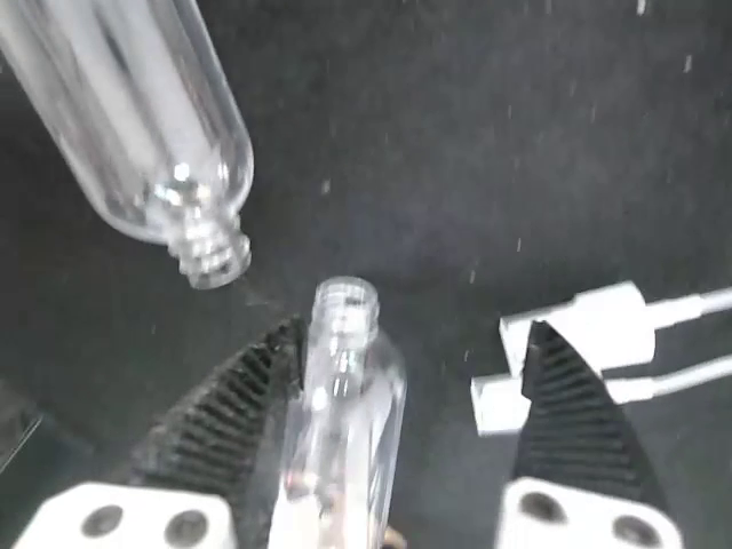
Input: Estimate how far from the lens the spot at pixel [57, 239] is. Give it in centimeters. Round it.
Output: 16 cm
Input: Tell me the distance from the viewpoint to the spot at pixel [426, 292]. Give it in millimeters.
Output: 166 mm
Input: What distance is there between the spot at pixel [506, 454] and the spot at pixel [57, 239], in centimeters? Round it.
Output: 17 cm
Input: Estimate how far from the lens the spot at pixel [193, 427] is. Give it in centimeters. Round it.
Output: 9 cm
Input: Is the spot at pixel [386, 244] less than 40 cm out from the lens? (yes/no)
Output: yes
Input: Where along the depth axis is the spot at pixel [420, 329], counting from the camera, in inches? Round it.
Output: 7 in
